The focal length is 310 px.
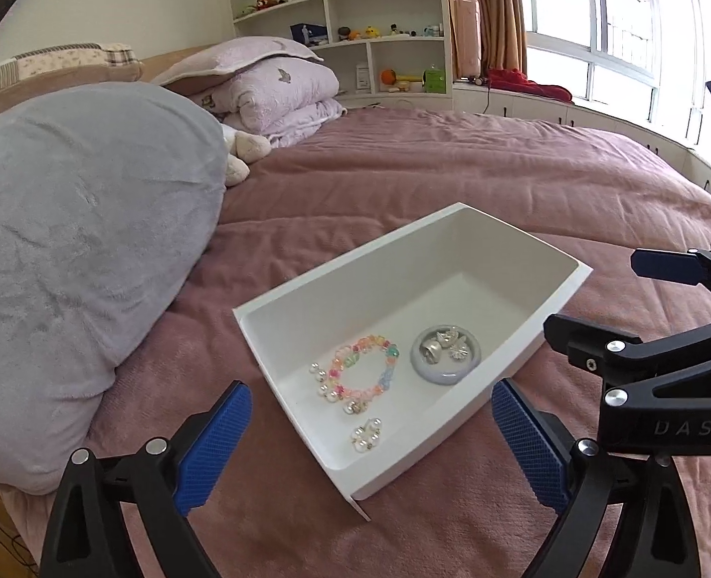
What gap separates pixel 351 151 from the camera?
0.664 m

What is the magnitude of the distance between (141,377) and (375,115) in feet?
3.987

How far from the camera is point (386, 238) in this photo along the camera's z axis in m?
0.311

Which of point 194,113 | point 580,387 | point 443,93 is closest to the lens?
point 580,387

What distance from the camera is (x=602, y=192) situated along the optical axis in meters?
0.459

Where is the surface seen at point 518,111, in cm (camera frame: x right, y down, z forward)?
(91.8, -103.1, 136.7)

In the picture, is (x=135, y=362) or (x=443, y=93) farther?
(x=443, y=93)

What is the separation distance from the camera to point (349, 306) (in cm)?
31.5

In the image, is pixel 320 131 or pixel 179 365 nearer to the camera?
pixel 179 365

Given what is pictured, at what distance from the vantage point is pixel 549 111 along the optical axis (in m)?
1.297

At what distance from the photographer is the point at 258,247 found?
49.1cm

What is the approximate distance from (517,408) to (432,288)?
30.1 centimetres

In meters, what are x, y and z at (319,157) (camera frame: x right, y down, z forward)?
(-0.087, -0.307, 0.673)

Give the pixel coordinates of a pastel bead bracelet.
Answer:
(364, 371)

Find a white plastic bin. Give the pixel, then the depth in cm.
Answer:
[557,298], 21.4 cm

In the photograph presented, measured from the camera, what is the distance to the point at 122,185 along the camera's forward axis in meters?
0.249

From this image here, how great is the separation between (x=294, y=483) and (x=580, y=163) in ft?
2.644

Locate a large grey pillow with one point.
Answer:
[75, 253]

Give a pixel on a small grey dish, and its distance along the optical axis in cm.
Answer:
[447, 356], 30.4 cm

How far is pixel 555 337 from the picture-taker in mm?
117

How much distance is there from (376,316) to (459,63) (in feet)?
6.005
